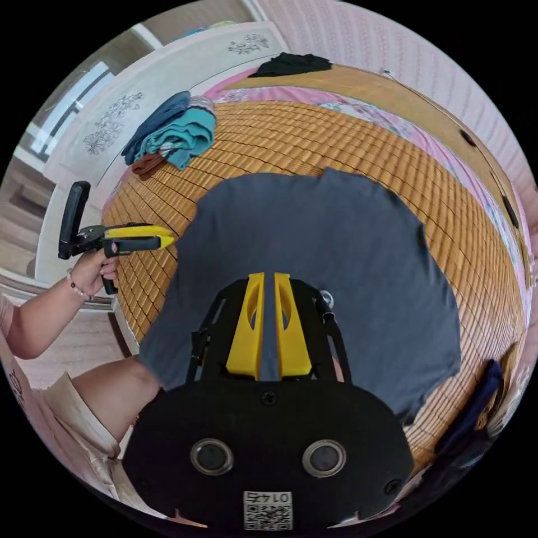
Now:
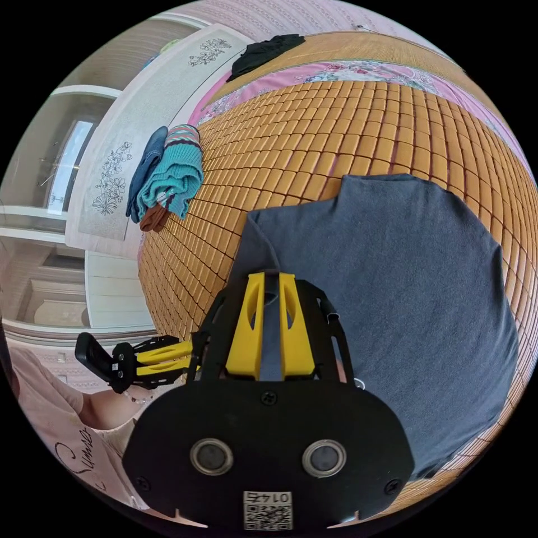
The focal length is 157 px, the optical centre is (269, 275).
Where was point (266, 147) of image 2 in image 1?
[274, 137]
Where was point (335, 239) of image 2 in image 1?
[311, 198]
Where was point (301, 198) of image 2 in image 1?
[293, 173]
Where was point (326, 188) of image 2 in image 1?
[312, 172]
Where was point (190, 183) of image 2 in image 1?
[199, 143]
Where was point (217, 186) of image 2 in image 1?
[225, 151]
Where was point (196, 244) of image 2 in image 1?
[192, 190]
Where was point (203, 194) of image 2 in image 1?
[209, 155]
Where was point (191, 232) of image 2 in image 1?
[188, 181]
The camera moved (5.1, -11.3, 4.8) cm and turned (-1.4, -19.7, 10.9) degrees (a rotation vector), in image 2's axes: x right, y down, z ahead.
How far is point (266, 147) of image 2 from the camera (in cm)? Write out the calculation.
Same point in image 1: (274, 137)
Lens distortion: too large to triangulate
Depth ≈ 21.4 cm
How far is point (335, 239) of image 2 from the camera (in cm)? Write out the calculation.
Same point in image 1: (311, 198)
Lens distortion: too large to triangulate
Depth ≈ 15.0 cm
